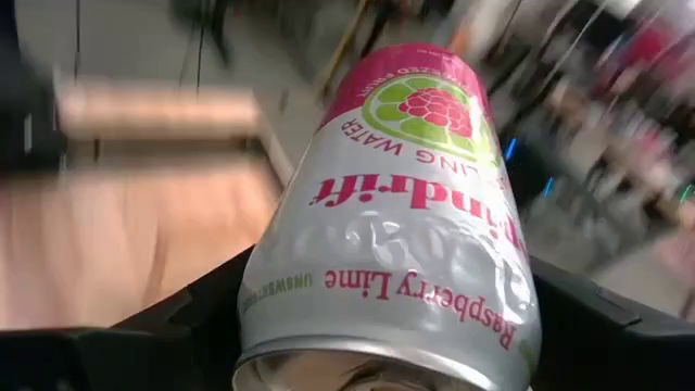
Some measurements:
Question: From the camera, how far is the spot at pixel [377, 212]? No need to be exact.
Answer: 3 inches

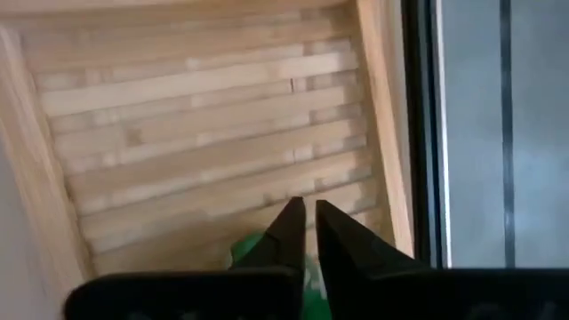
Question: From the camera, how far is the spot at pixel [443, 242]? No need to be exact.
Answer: 10 inches

